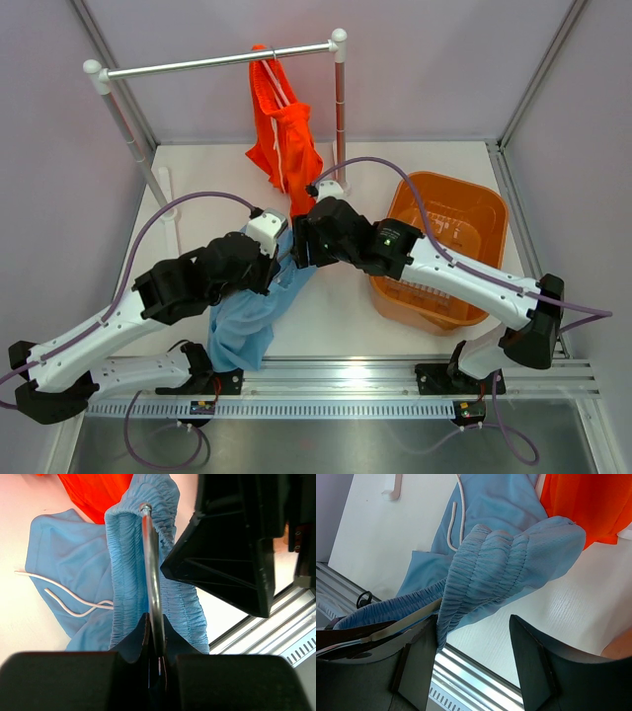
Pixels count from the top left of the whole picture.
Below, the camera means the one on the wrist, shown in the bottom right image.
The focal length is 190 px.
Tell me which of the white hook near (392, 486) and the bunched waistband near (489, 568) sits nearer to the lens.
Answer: The bunched waistband, I think.
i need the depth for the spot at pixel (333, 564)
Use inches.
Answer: Estimated at 21.2 inches.
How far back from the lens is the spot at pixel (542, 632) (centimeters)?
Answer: Maybe 10.5 centimeters.
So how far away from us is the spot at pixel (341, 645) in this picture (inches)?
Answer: Its depth is about 4.9 inches.
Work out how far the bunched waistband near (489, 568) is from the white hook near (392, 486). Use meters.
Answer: Somewhere around 0.439 meters.
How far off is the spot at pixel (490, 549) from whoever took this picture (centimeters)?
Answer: The camera is 12.4 centimeters from the spot at pixel (490, 549).
